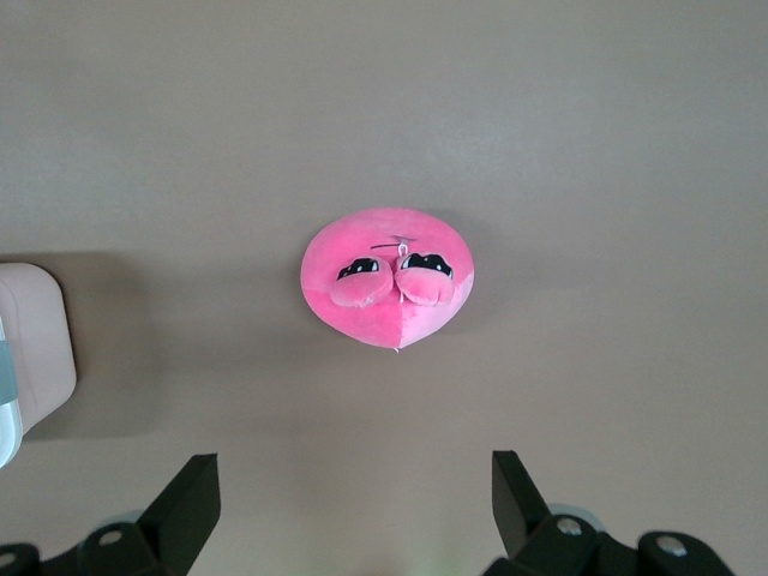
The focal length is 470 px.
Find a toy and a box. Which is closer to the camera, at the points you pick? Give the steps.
Toy: at (387, 288), depth: about 40.6 cm
Box: at (30, 348), depth: about 51.9 cm
Comparison: 40.6 < 51.9
Closer: toy
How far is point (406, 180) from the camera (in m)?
0.568
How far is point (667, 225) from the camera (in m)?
0.571
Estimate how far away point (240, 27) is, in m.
0.538
